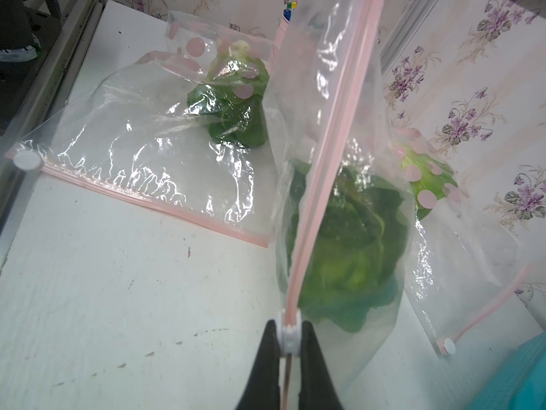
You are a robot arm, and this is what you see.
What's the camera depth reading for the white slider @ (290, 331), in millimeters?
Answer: Approximately 85 millimeters.
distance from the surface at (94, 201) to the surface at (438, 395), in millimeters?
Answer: Approximately 385 millimeters.
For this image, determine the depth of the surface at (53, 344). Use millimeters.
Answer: Approximately 155 millimeters.
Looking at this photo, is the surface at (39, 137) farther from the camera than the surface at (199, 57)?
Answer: No.
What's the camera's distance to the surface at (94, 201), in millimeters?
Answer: Approximately 216 millimeters.
